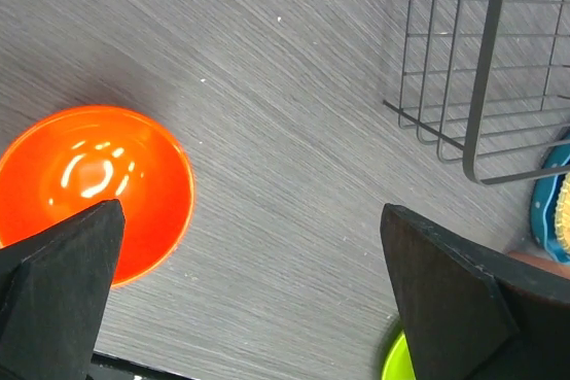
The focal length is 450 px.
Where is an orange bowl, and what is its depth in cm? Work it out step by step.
Pixel: (88, 175)
Edge pixels: (1, 157), (191, 221)
Span in the image = sqrt((191 - 1)^2 + (221 - 157)^2) = 200 px
Actual span: about 11.1 cm
Depth = focal length * actual span / span in the image = 450 * 11.1 / 200 = 25.0 cm
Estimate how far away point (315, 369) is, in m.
0.45
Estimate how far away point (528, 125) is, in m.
0.49
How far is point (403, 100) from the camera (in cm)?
40.1
